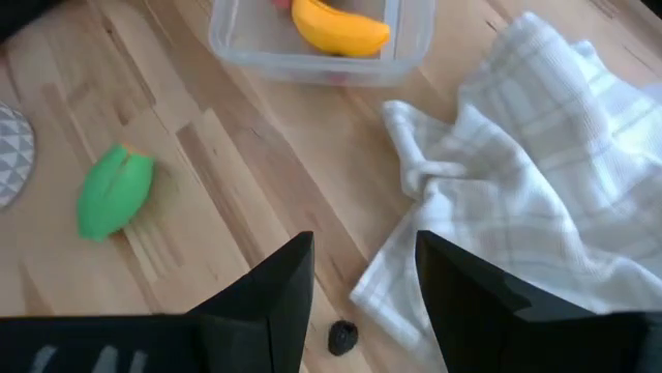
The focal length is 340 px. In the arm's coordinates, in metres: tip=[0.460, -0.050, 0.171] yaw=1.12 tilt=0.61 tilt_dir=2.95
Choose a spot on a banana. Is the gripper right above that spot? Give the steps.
Banana: pixel (343, 34)
Spot straight below the gripper: (387, 255)
Offset right in the image ≈ -0.030 m
Offset up in the image ≈ 0.183 m
Image right, in the arm's axes = (cos(yaw), sin(yaw)) = (cos(1.12), sin(1.12)) = (0.436, 0.900)
Image up, in the arm's axes = (-sin(yaw), cos(yaw)) = (-0.900, 0.436)
Move = offset right · image right + offset up · image up = -0.030 · (0.436, 0.900) + 0.183 · (-0.900, 0.436) = (-0.178, 0.053) m
Target = tip + move = (0.460, -0.050) + (-0.178, 0.053) = (0.282, 0.003) m
Distance to move = √((-0.178)² + 0.053²) = 0.186 m
Lined up (within 0.02 m)? 0.186 ≥ 0.02, so no
